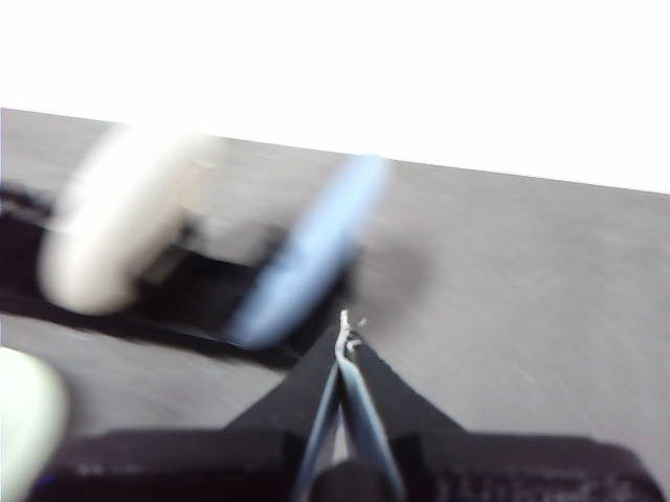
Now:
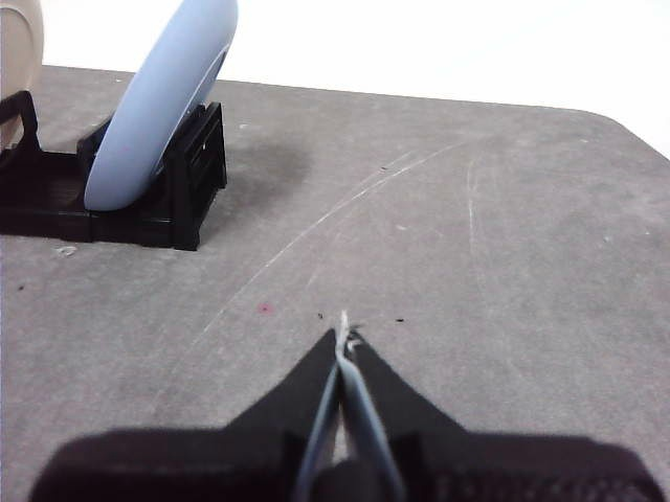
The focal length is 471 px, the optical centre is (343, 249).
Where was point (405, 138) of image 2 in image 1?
[541, 240]
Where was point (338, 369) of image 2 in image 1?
on the gripper
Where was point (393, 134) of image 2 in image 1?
[527, 234]
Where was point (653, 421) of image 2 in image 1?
out of view
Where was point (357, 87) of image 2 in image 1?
[492, 167]
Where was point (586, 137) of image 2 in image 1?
out of view
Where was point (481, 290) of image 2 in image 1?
hidden
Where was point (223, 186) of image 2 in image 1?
[353, 300]
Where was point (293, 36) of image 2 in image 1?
[431, 118]
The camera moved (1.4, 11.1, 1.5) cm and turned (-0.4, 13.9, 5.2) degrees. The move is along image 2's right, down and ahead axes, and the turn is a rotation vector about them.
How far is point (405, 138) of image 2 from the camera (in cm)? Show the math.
In image 1: (541, 240)
Lens distortion: small
With the camera's turn undone = (541, 240) rotated by (0.4, -13.9, -5.2) degrees = (415, 226)
Parallax in y = 226 - 138 = 88 px
Pixels from centre = 226 - 249 = -23 px
Depth = (focal length * move down - pixels from centre * move ahead) / parallax = (471 * 11.1 - (-23) * 1.5) / 88 = (5228.1 - (-34.5)) / 88 = 5262.6 / 88 = 59.8 cm
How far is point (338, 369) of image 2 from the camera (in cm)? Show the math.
In image 1: it moves with the camera, so can't triangulate
Depth by eye ~ 11.0 cm
